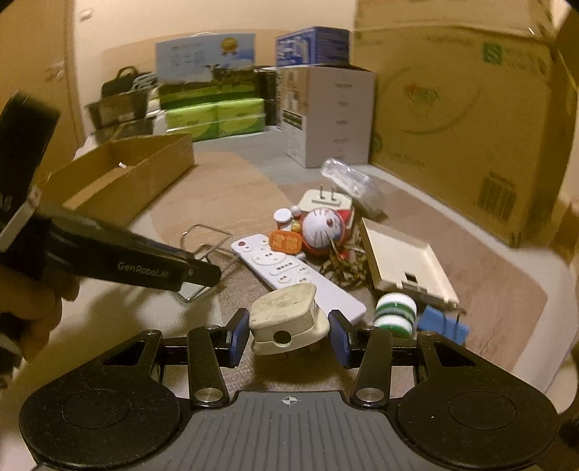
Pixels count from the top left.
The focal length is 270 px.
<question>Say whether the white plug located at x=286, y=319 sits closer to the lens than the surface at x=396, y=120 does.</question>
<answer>Yes.</answer>
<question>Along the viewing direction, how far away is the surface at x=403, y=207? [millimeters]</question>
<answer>349 millimetres.</answer>
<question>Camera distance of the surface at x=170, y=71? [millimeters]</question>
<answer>574 millimetres.</answer>
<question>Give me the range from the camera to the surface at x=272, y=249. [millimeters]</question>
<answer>251 millimetres.</answer>
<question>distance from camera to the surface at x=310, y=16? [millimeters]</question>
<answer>1448 millimetres.</answer>
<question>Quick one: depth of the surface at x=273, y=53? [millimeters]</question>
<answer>1629 millimetres.</answer>
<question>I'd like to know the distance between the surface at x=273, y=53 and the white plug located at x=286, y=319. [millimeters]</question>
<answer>2013 millimetres.</answer>
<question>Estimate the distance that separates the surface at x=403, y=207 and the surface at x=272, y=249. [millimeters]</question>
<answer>203 millimetres.</answer>
